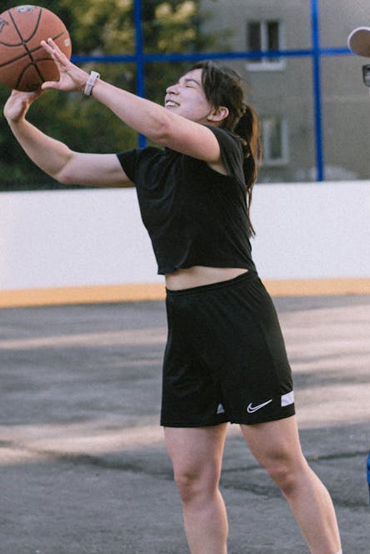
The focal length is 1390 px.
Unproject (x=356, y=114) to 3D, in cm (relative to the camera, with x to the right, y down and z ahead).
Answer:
(316, -299, 2539)

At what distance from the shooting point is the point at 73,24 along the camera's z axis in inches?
750

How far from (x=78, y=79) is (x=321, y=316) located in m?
9.31

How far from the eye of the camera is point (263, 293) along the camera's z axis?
4293 millimetres

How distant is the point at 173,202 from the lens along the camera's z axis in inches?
164

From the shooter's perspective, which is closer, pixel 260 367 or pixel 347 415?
pixel 260 367

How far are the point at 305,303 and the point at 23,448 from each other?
7008 mm

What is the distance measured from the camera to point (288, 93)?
21301 mm

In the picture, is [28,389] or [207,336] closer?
[207,336]

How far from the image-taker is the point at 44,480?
22.3 feet

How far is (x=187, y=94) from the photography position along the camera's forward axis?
4.27m

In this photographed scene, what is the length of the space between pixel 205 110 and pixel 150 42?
16006mm

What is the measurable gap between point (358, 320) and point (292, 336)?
113 cm

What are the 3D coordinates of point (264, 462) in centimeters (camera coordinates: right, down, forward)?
(24, 56, 423)

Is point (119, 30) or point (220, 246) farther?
point (119, 30)

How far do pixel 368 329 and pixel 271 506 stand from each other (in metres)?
5.88

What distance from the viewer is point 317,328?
12117 millimetres

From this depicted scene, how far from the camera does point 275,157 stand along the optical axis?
955 inches

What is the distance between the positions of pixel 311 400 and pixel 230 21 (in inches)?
528

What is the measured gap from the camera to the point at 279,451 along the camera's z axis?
13.7ft

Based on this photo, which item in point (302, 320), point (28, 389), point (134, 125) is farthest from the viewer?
point (302, 320)

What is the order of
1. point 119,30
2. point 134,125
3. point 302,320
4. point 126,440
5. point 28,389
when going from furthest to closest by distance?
1. point 119,30
2. point 302,320
3. point 28,389
4. point 126,440
5. point 134,125

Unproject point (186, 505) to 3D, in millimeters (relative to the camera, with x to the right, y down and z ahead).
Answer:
(6, 698, 4286)
